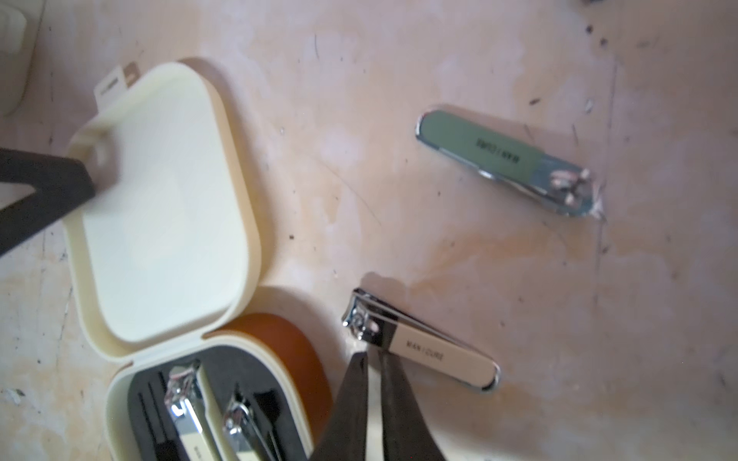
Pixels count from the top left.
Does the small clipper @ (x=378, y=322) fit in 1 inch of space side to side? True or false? true
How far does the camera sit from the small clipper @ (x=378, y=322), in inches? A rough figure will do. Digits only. 4
